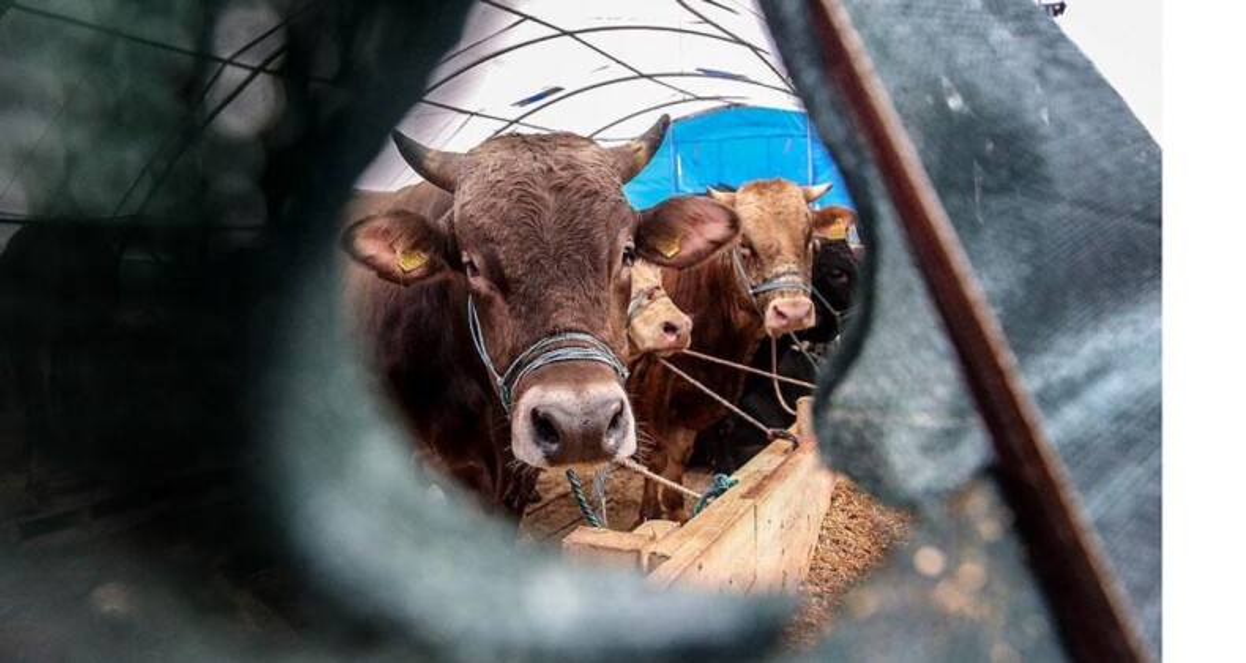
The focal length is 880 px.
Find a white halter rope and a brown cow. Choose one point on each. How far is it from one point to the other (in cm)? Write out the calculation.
White halter rope: at (540, 355), depth: about 148.9 cm
Brown cow: at (516, 297), depth: about 152.9 cm
Gap in the image plane: about 11.0 cm
Depth gap = 152.9 - 148.9 = 4.0 cm
Total distance = sqrt(gap in the image plane^2 + depth gap^2) = sqrt(11.0^2 + 4.0^2) = 11.7 cm
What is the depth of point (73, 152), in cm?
141.6
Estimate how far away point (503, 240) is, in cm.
154.2
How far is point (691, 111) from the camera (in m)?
1.53
